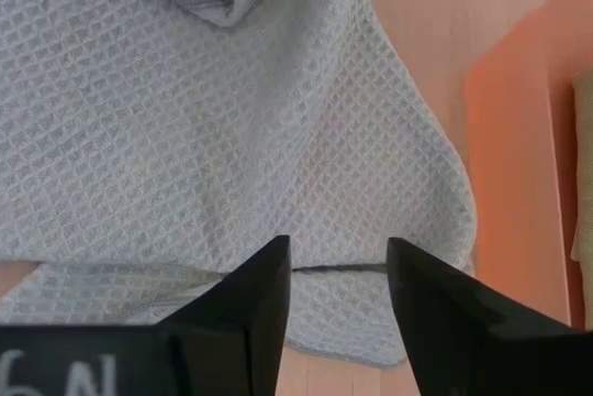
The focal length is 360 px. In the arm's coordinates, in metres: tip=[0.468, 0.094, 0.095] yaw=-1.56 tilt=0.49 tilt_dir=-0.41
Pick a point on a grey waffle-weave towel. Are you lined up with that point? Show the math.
Grey waffle-weave towel: at (174, 138)
Going straight down, the gripper lands at: (291, 246)
Error right in the picture: about -0.065 m
Error up in the picture: about 0.059 m
Picture right, in the arm's axes = (cos(yaw), sin(yaw)) = (cos(-1.56), sin(-1.56)) = (0.011, -1.000)
Picture up, in the arm's axes = (-sin(yaw), cos(yaw)) = (1.000, 0.011)
Move = error right * picture right + error up * picture up = -0.065 * (0.011, -1.000) + 0.059 * (1.000, 0.011) = (0.058, 0.066) m
Goal = tip + move = (0.468, 0.094) + (0.058, 0.066) = (0.526, 0.160) m
Length of the move = sqrt(0.058^2 + 0.066^2) = 0.088 m
Lined up (within 0.02 m)? 0.088 >= 0.02, so no
